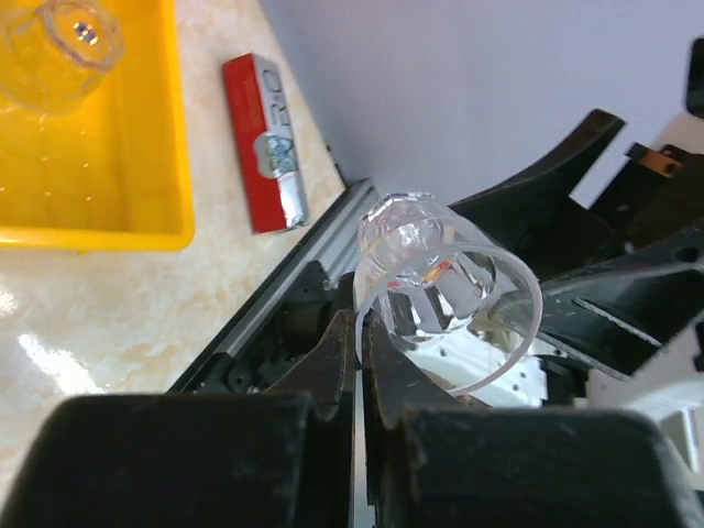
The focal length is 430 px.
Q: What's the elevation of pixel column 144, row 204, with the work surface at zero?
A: roughly 2.5 cm
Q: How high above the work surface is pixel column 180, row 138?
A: roughly 6.3 cm
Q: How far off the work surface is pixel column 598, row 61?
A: roughly 34.4 cm
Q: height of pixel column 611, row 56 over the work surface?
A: roughly 35.8 cm
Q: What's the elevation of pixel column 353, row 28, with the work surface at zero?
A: roughly 7.7 cm
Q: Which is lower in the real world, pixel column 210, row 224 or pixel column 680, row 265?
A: pixel column 210, row 224
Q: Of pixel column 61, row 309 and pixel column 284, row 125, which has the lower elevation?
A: pixel column 61, row 309
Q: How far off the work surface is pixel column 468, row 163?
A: roughly 16.3 cm
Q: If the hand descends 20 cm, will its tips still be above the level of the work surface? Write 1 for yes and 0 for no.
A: 1
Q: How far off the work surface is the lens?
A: roughly 33.7 cm
